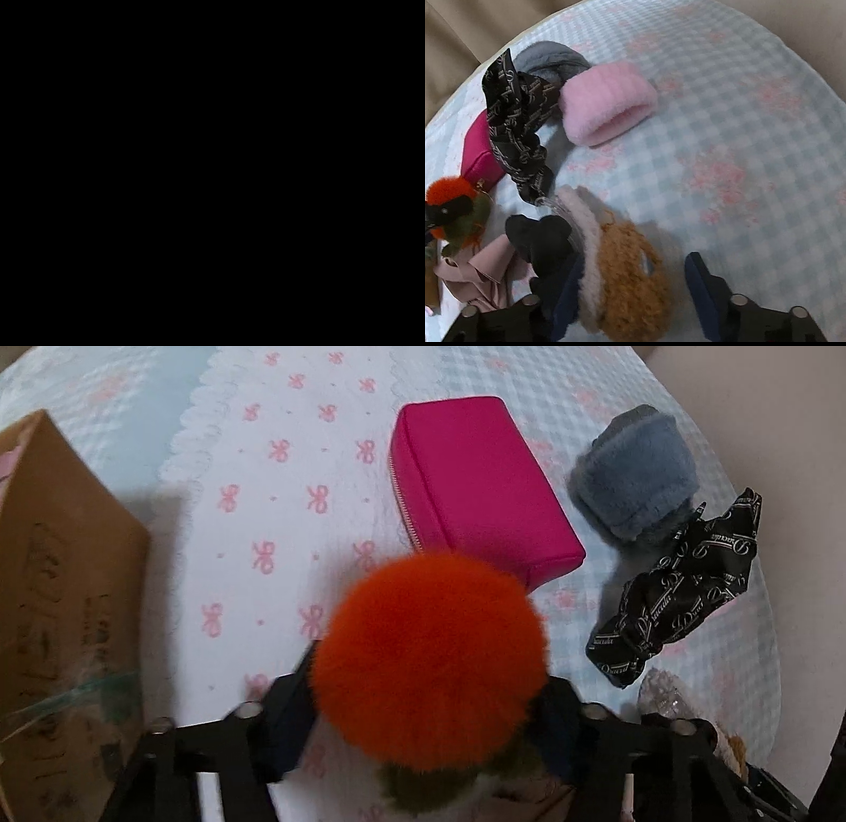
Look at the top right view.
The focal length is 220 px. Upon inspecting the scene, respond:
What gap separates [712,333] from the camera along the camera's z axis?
0.201 feet

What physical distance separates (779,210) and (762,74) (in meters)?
0.12

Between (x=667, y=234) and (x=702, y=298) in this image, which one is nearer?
(x=702, y=298)

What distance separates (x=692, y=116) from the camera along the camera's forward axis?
16.3 cm

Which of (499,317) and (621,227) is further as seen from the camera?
(621,227)

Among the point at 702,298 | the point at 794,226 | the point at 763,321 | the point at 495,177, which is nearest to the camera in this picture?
the point at 763,321

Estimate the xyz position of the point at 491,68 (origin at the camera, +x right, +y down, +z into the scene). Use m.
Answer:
(-0.101, -0.078, 0.120)

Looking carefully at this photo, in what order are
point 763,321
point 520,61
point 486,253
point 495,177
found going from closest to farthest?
point 763,321, point 486,253, point 520,61, point 495,177

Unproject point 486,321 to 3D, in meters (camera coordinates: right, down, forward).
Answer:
(-0.056, 0.054, 0.052)

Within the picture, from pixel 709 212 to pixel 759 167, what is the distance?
46 mm

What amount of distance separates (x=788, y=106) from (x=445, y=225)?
313 mm

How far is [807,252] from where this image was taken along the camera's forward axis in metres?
0.09

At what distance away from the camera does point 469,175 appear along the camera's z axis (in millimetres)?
184

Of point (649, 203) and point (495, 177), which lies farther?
point (495, 177)

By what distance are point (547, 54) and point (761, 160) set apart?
0.656 feet

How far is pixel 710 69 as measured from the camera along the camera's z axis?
179 mm

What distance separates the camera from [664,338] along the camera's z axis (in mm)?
99

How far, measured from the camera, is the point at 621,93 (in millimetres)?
148

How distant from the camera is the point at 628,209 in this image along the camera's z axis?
145mm

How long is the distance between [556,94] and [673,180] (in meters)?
0.11

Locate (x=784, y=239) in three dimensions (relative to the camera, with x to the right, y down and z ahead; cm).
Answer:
(8.9, 3.8, 10.3)

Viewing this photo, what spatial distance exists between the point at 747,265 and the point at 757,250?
11mm

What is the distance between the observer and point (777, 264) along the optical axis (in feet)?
0.33
